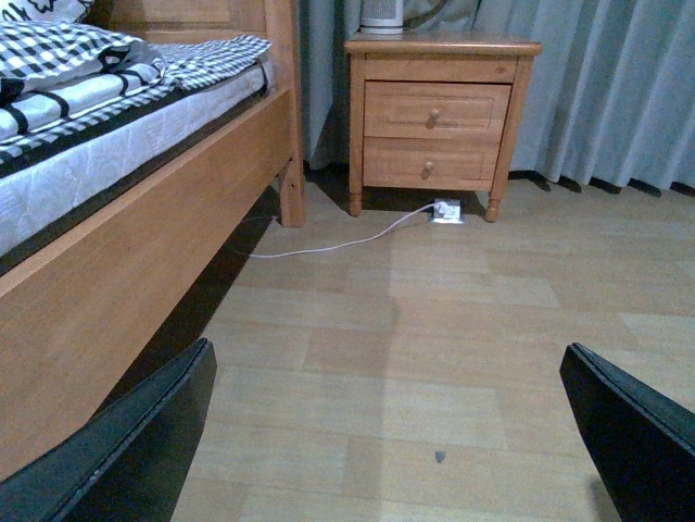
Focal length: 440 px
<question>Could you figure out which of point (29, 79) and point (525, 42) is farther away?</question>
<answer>point (525, 42)</answer>
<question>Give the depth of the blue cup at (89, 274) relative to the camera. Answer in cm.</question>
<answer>blue cup not visible</answer>
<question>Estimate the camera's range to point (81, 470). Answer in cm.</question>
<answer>6.1</answer>
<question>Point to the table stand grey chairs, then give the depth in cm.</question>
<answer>can't see any table stand grey chairs</answer>
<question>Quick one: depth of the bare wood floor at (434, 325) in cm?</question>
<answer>90.5</answer>
